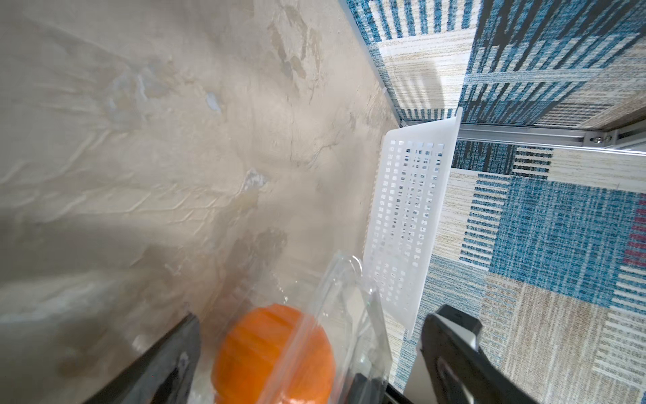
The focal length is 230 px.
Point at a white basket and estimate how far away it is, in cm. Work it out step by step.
Pixel: (418, 147)
Opposite edges: (383, 309), (423, 123)
Span in the image = √((423 - 383)² + (309 - 123)²) = 190 px
True span ≈ 29.3 cm
Distance = focal length · true span / span in the image = 230 · 29.3 / 190 = 35.5 cm
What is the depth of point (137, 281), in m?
0.090
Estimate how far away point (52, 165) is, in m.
0.065
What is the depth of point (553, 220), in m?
0.481
